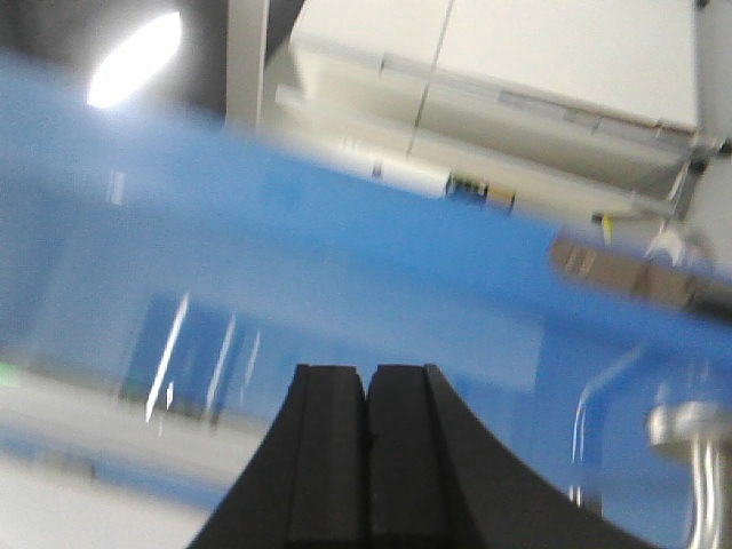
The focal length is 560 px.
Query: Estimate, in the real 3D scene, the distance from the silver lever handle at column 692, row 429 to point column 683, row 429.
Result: approximately 0.4 cm
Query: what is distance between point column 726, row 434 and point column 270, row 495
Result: approximately 22.8 cm
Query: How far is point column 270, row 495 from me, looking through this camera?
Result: approximately 7.7 cm
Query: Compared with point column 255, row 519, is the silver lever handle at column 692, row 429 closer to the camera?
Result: nope
